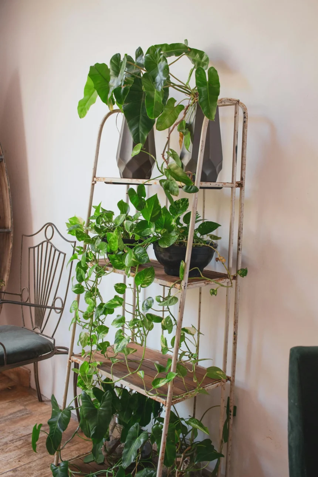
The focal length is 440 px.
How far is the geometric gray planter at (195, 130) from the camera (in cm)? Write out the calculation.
Edges: (198, 104), (193, 181)
Actual size ≈ 26.8 cm
Apparent size = sqrt((198 - 193)^2 + (181 - 104)^2) = 77 px
Distance from the camera = focal length * actual size / apparent size = 440 * 26.8 / 77 = 153.1 cm
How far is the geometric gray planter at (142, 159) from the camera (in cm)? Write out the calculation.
Edges: (123, 115), (149, 179)
Actual size ≈ 26.5 cm
Apparent size = sqrt((149 - 123)^2 + (179 - 115)^2) = 69 px
Distance from the camera = focal length * actual size / apparent size = 440 * 26.5 / 69 = 169.0 cm
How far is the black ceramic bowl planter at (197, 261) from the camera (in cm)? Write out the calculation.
Edges: (153, 248), (214, 251)
Actual size ≈ 20.5 cm
Apparent size = sqrt((214 - 153)^2 + (251 - 248)^2) = 61 px
Distance from the camera = focal length * actual size / apparent size = 440 * 20.5 / 61 = 147.9 cm
